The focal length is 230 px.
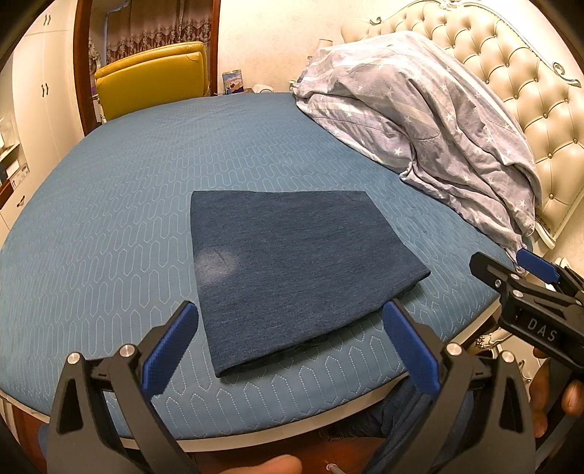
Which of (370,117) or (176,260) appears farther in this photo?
(370,117)

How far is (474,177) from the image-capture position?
471 millimetres

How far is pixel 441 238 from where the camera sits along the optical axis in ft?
1.455

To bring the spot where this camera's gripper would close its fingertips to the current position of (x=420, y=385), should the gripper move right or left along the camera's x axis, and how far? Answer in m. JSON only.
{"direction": "right", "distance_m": 0.053}

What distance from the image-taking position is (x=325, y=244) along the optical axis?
340 millimetres

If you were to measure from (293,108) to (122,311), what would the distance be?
3.907 ft

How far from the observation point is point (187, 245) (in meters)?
0.360

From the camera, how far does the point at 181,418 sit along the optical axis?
0.579ft

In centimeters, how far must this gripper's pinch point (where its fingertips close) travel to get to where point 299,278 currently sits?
16.6

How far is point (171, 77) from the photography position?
1.055m

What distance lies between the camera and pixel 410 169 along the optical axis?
0.581 metres

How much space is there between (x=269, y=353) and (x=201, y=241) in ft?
0.619

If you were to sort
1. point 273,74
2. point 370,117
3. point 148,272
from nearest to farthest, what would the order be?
point 148,272, point 370,117, point 273,74

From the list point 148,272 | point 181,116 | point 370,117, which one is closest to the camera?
point 148,272

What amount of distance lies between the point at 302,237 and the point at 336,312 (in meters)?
0.129

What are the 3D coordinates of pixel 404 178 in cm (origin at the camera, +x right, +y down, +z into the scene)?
(33.9, -18.7, 59.5)

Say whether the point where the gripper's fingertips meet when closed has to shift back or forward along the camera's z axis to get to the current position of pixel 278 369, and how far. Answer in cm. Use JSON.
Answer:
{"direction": "forward", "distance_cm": 11.0}

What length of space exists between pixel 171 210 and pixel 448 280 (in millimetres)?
576

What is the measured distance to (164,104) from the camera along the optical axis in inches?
45.29

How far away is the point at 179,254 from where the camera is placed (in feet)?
1.125

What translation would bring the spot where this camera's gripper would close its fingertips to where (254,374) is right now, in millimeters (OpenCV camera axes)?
(-45, 126, 103)

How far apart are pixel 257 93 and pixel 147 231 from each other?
141.1 centimetres

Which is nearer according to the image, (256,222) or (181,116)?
(256,222)

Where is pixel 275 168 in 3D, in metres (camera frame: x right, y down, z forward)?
(-0.042, -0.188, 0.563)

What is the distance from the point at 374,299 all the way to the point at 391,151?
1.708 ft

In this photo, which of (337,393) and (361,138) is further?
(361,138)

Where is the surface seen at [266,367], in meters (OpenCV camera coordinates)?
(-0.030, 0.155, 0.242)
